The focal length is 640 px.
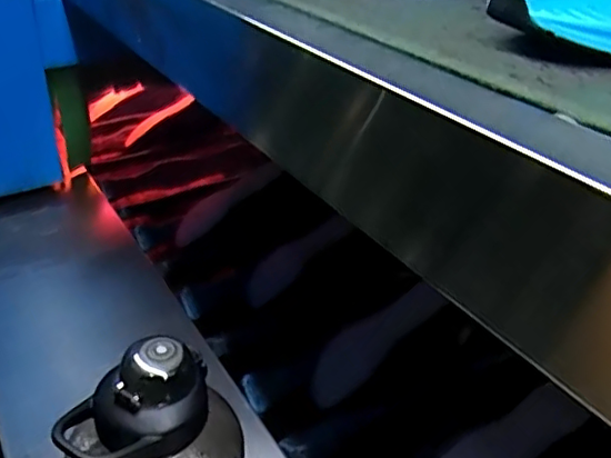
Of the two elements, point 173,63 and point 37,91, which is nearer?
point 173,63

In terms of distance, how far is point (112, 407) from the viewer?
420 millimetres

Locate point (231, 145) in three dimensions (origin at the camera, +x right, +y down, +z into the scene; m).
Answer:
(-0.138, -0.157, 1.194)

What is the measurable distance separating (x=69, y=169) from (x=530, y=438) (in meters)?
0.746

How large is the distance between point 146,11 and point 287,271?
411 millimetres

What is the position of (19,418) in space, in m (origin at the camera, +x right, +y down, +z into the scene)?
(-0.294, 0.194, 0.657)

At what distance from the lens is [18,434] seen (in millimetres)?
634

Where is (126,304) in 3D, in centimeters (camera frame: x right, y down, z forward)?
(-22.3, 9.3, 79.4)

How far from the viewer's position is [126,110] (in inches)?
49.03

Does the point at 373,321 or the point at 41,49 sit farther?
the point at 41,49

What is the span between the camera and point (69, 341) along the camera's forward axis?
74.3 cm

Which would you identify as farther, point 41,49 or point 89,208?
point 89,208

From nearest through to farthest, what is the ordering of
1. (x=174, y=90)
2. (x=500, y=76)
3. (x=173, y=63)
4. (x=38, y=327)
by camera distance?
(x=500, y=76)
(x=173, y=63)
(x=38, y=327)
(x=174, y=90)

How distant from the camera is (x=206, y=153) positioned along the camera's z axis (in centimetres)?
117.9

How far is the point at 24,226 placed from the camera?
90.6 centimetres

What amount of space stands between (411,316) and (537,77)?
44.0 cm

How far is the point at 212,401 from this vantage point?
49.7 centimetres

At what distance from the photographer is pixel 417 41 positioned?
0.410 m

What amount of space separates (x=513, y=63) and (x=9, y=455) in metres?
0.555

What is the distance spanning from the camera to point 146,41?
608 millimetres

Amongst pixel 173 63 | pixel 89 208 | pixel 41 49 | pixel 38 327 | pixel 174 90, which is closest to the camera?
pixel 173 63

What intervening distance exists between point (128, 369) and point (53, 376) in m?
0.334

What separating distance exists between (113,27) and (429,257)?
45.3 centimetres
